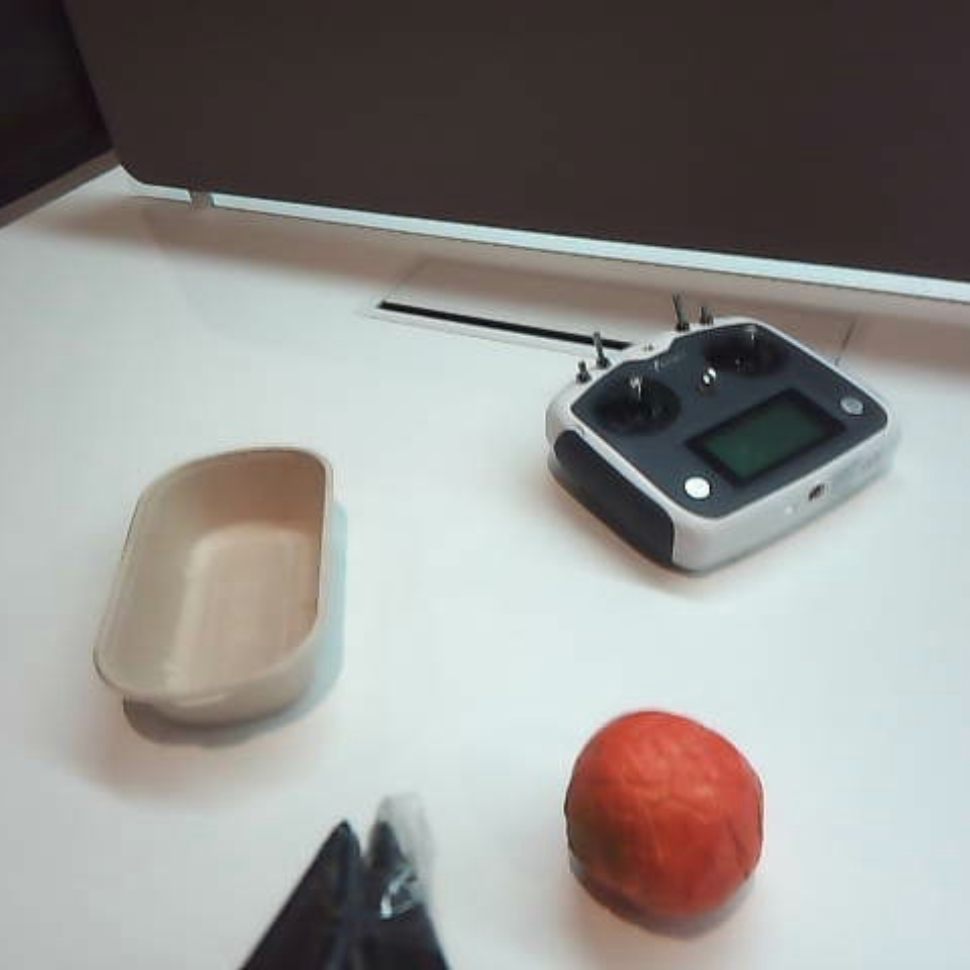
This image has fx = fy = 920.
What does the orange measure across, in inches? Just the number.
=> 2.8
Which lies at a shorter distance from the camera: the orange or the lunchbox?
=> orange
